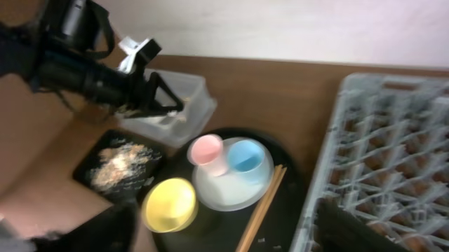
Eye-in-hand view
Please estimate how far the pink cup at (x=206, y=156) lies ahead of the gripper tips along its pointing axis. Give it in inches. No need to be exact. Digits only. -> 14
For alignment with the pink cup at (x=206, y=156), is a left correction of the hand required? Write 1 for yes and 0 for no. -> 1
